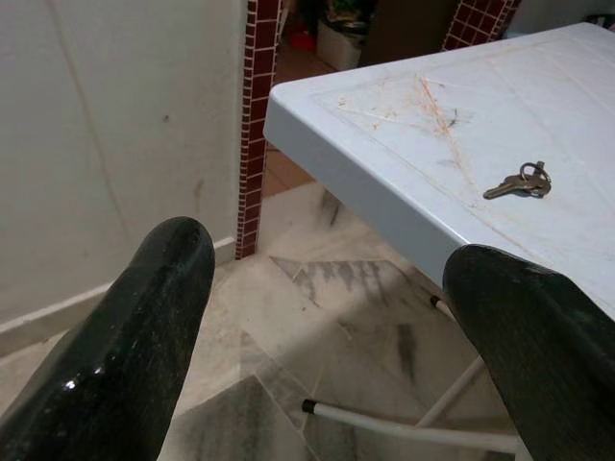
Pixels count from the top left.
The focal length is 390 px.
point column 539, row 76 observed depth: 49 centimeters
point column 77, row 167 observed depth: 69 centimeters
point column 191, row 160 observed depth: 83 centimeters
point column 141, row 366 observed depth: 6 centimeters
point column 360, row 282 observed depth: 113 centimeters
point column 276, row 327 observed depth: 98 centimeters
